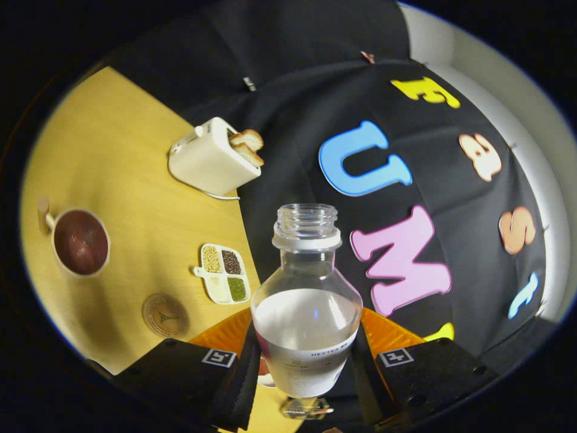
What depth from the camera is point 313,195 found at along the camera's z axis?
2.183ft

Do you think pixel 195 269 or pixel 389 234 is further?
pixel 389 234

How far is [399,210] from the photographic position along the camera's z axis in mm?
567

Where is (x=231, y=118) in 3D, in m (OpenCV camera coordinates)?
(-0.308, -0.577, 0.868)

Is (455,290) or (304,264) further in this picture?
(455,290)

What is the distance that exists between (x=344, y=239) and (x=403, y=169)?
358 millimetres

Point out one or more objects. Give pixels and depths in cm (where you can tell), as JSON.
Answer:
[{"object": "table", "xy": [118, 180]}, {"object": "toaster", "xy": [214, 158], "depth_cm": 39.9}, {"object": "round coaster", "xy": [164, 314], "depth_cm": 22.7}, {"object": "bottle", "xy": [306, 300], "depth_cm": 8.8}, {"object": "cup", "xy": [80, 242]}]

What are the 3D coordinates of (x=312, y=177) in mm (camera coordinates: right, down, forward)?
(82, -160, 681)

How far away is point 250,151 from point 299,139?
1.152ft

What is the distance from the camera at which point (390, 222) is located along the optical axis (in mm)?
569

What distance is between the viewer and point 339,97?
73.0 cm

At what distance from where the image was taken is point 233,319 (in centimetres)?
11.2

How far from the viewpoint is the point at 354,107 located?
0.699 meters

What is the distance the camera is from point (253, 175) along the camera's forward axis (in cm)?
51.1

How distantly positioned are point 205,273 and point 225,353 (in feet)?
1.083

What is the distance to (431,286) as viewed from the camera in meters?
0.480

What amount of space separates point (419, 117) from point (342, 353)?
0.943 meters
